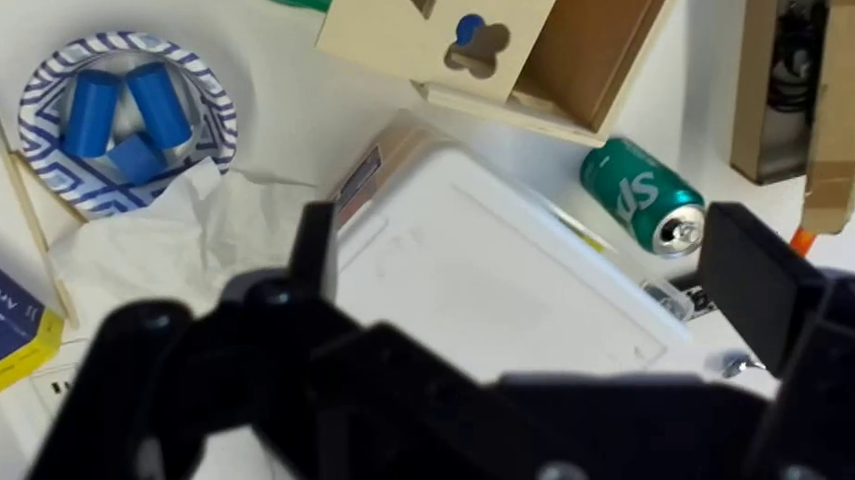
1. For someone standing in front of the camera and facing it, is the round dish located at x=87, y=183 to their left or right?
Right
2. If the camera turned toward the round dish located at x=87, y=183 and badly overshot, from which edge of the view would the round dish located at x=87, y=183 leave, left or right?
Right
